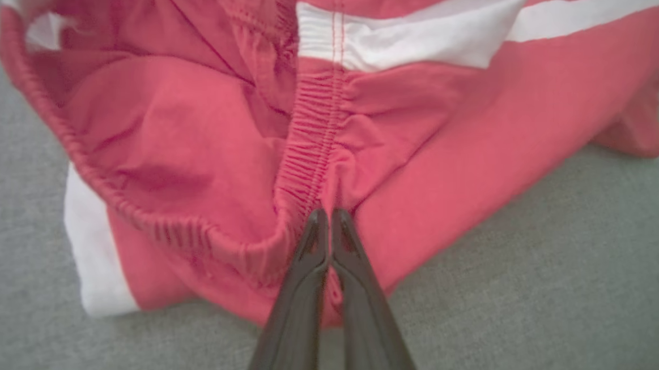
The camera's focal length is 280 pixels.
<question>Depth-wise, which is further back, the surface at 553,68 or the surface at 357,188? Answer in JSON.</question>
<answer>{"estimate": "surface at 553,68"}</answer>
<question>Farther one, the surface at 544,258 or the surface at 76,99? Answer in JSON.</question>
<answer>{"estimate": "surface at 544,258"}</answer>
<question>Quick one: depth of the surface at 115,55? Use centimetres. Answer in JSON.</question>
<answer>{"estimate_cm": 10.8}</answer>
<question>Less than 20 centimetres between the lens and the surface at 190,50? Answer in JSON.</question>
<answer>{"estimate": true}</answer>
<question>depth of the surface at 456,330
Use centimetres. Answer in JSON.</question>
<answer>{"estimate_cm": 11.5}</answer>
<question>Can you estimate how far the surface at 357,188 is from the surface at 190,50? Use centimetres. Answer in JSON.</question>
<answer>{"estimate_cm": 8.9}</answer>
